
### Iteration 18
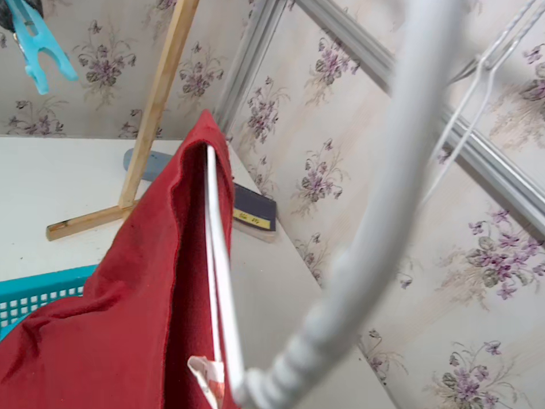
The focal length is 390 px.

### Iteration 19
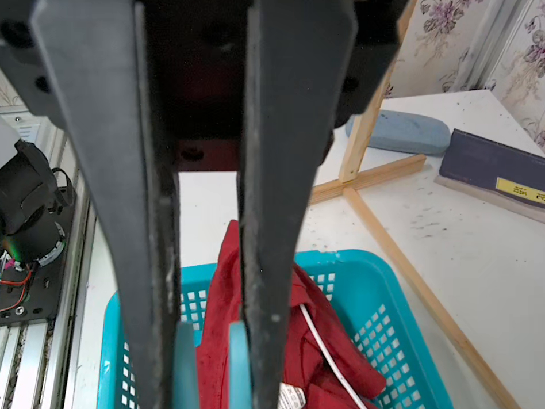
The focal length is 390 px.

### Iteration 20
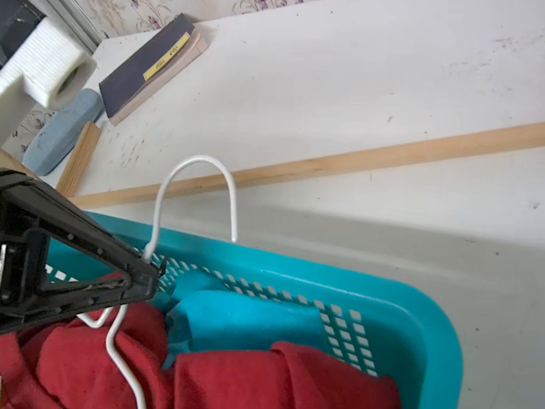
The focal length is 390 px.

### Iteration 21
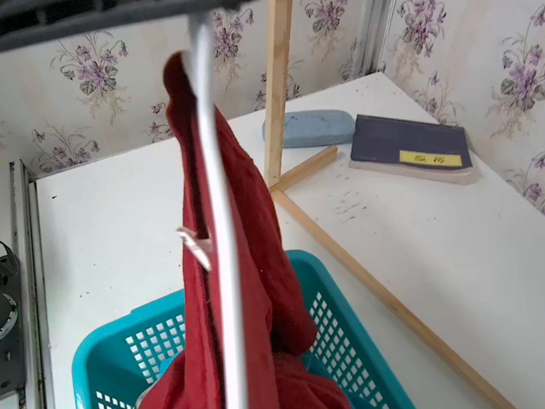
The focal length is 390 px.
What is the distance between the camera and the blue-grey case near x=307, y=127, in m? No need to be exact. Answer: 0.68
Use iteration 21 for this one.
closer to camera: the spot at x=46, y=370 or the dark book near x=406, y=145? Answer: spot at x=46, y=370
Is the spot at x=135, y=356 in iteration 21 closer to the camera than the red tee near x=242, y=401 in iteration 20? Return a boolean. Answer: false
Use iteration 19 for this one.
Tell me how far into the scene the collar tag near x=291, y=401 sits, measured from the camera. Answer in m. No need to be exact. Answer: 0.24
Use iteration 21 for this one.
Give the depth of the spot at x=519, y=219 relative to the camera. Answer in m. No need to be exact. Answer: 0.59
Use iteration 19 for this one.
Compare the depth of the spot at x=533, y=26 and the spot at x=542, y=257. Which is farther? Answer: spot at x=533, y=26
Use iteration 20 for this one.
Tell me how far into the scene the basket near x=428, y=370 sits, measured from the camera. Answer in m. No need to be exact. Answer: 0.16
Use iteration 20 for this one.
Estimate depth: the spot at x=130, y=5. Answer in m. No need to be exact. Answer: 0.71
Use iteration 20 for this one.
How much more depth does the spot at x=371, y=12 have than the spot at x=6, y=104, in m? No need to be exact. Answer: 0.31
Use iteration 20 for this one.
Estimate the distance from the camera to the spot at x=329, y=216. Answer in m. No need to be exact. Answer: 0.35
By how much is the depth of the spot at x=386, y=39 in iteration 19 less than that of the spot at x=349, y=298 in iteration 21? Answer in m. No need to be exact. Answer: 0.40
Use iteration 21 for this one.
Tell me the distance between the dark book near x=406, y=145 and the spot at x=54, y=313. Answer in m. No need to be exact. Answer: 0.59
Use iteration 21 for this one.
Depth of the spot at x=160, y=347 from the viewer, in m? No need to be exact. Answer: 0.39
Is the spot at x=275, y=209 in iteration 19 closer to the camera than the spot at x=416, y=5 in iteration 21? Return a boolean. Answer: true
